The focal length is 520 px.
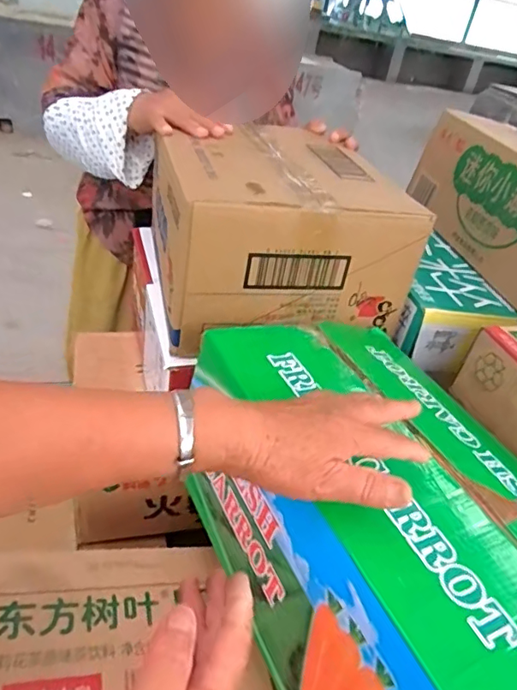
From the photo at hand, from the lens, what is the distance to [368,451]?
35.1 centimetres

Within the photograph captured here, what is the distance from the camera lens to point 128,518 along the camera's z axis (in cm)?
75.2

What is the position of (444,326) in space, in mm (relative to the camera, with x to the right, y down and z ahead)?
(244, -24, 683)

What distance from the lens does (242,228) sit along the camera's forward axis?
1.783ft

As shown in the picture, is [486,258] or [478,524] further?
[486,258]

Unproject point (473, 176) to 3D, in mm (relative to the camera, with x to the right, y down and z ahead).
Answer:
(347, -271, 840)

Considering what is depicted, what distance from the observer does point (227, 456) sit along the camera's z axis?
12.39 inches

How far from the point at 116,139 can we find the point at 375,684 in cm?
79.1

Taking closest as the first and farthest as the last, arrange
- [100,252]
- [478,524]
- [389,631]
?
1. [389,631]
2. [478,524]
3. [100,252]

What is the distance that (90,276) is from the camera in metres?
1.142

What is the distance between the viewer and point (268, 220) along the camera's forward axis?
1.799ft

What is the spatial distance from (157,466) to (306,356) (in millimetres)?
262

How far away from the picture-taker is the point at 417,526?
369 mm

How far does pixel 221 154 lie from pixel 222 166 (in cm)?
4.2

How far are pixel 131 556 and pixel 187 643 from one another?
1.127ft

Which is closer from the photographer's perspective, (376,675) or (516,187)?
(376,675)

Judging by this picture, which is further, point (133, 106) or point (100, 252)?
point (100, 252)

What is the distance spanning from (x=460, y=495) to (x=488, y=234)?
521 millimetres

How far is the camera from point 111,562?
588 millimetres

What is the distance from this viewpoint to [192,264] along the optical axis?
0.559 metres

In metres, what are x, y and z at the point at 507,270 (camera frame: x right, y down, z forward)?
(0.361, -0.108, 0.758)

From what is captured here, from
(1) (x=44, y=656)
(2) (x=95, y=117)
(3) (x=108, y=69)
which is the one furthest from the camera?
(3) (x=108, y=69)

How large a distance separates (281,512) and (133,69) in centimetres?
88.5
